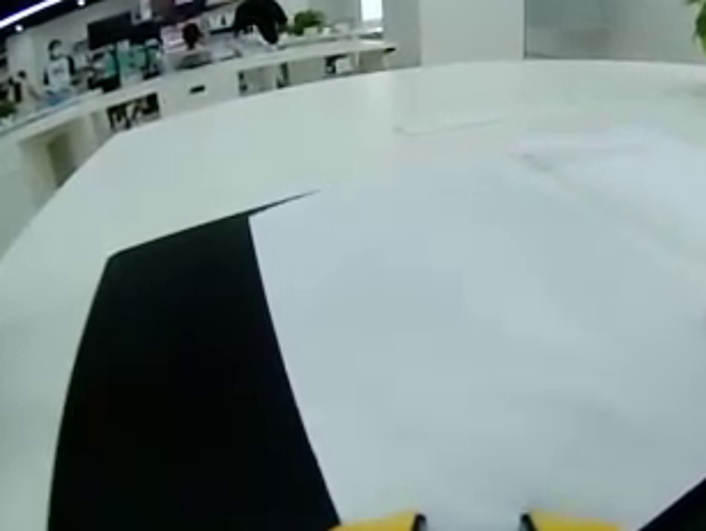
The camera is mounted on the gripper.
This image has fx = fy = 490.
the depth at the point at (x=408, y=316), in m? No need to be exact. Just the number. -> 0.20
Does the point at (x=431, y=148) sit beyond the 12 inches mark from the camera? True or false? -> true
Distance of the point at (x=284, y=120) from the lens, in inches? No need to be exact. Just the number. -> 26
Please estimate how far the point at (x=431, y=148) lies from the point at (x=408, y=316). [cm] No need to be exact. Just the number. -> 26
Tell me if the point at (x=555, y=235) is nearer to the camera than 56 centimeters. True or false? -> true
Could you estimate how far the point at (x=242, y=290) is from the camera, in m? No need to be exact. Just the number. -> 0.25
